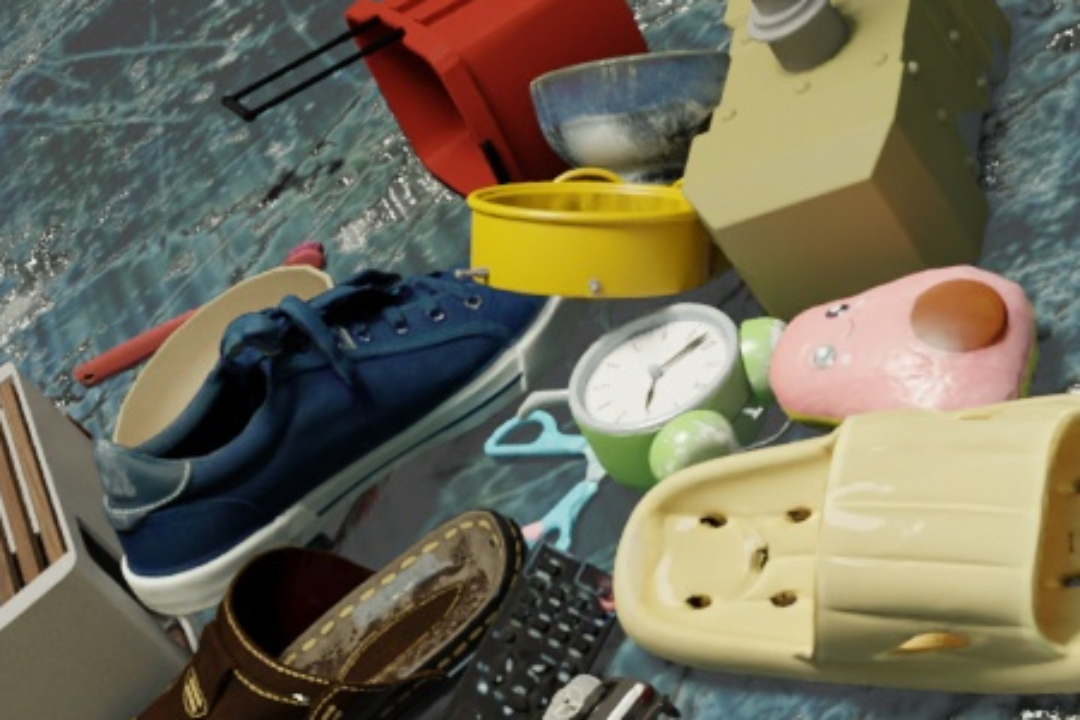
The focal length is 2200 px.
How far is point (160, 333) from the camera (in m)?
1.332
